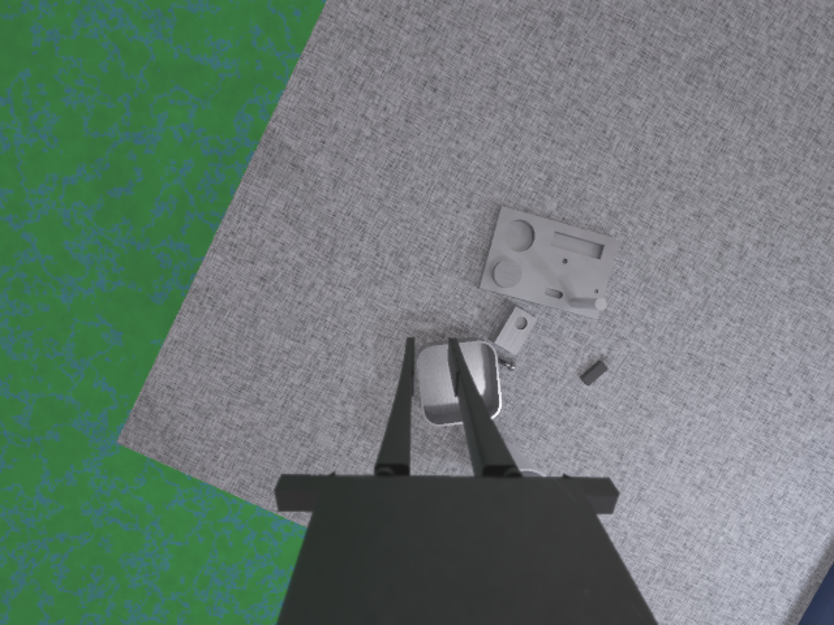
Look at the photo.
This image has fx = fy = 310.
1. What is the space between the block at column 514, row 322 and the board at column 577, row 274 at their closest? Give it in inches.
0.5
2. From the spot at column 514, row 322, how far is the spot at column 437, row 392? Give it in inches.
6.2
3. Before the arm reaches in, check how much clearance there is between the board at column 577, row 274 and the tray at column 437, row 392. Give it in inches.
2.9
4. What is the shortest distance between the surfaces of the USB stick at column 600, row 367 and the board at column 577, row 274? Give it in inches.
2.5
